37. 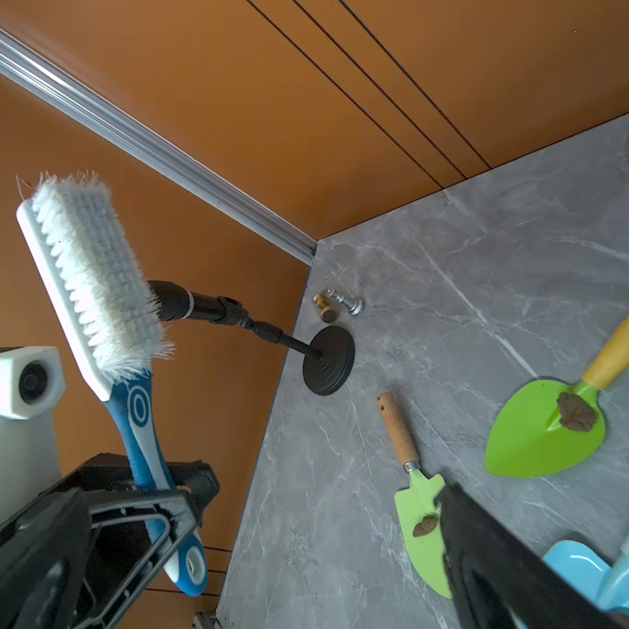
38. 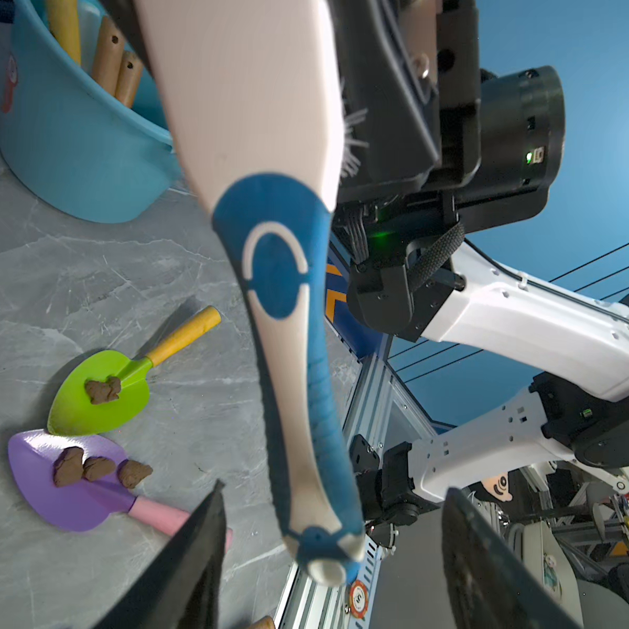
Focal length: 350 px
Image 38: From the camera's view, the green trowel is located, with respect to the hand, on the left.
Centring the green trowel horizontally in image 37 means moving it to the left.
